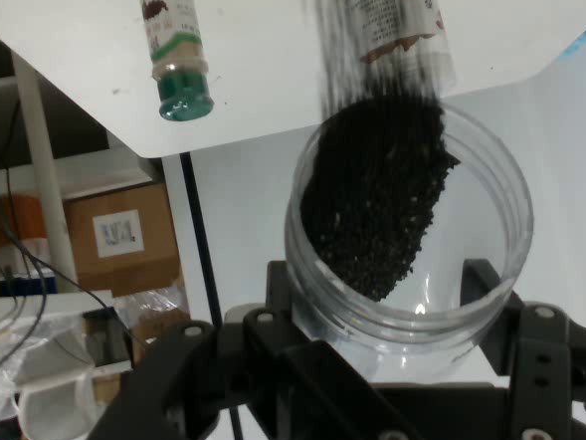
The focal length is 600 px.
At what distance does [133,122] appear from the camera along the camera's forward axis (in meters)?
0.712

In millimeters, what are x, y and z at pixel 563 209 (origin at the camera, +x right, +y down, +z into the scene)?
(495, -19, 1114)

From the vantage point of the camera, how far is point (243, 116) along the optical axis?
30.37 inches

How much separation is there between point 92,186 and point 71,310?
0.348 meters

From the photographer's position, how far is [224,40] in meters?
0.542

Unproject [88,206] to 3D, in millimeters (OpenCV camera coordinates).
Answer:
(-459, -30, 1351)

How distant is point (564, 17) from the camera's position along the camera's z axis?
2.198ft

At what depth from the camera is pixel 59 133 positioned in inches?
57.07

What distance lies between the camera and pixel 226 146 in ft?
3.879

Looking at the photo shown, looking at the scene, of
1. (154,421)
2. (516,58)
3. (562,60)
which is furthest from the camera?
(562,60)

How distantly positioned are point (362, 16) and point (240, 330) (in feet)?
1.023

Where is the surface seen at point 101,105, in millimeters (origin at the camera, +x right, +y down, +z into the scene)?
(-201, -121, 635)

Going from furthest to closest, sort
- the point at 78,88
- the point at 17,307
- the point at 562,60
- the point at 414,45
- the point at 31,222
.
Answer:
1. the point at 31,222
2. the point at 562,60
3. the point at 17,307
4. the point at 78,88
5. the point at 414,45

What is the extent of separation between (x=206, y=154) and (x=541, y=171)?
0.632m

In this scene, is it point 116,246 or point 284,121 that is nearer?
point 284,121

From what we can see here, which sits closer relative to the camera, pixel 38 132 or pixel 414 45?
pixel 414 45

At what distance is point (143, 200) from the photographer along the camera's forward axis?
134.7cm

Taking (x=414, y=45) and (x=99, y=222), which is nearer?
(x=414, y=45)

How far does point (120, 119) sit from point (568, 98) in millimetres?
812

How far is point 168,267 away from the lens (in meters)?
1.346

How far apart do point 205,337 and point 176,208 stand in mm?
1081

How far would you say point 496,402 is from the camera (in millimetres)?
113

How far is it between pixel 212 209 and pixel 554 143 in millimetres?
649
